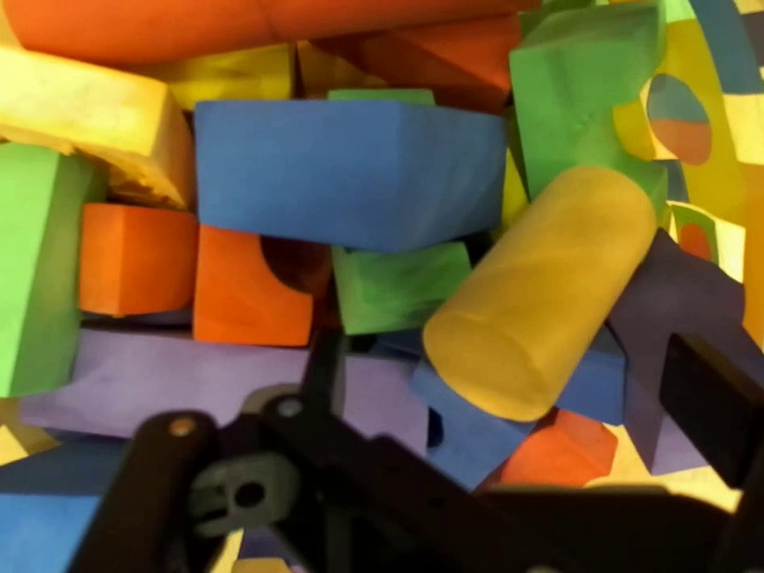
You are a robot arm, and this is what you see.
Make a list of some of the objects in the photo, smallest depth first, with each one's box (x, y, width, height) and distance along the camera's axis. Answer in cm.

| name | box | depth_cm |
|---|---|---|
| blue arch block | [194, 100, 312, 152] | 15.6 |
| green foam block | [510, 2, 156, 209] | 17.9 |
| green foam block | [333, 242, 139, 93] | 18.6 |
| orange cube block | [313, 15, 208, 99] | 18.9 |
| blue rectangular block | [411, 361, 125, 129] | 19.2 |
| green foam block | [327, 88, 108, 17] | 19.4 |
| blue rectangular block | [555, 326, 71, 99] | 19.4 |
| orange arch block | [193, 224, 138, 122] | 19.5 |
| orange arch block | [80, 203, 118, 113] | 20.0 |
| yellow rectangular block | [127, 44, 167, 67] | 20.4 |
| purple foam block | [21, 329, 407, 125] | 21.1 |
| orange arch block | [498, 411, 120, 76] | 23.7 |

